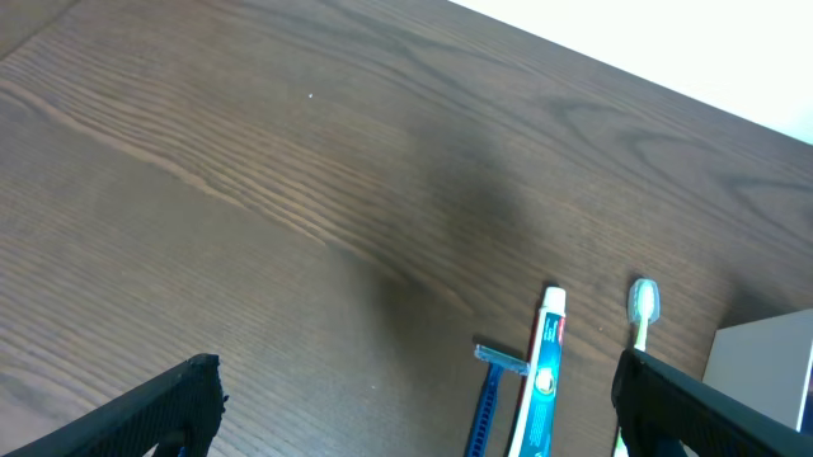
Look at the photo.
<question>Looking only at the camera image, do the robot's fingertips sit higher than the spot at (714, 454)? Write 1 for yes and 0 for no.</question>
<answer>1.</answer>
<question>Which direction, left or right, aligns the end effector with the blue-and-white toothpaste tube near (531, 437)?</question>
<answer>Right.</answer>
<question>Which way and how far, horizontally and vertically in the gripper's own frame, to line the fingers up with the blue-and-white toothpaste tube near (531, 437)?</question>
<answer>Right: 3.5 in, then down: 7.8 in.</answer>
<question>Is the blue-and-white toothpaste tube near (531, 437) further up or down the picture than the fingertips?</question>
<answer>Down.</answer>
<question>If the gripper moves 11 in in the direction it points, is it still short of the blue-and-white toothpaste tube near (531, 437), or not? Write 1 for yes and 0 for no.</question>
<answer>0</answer>
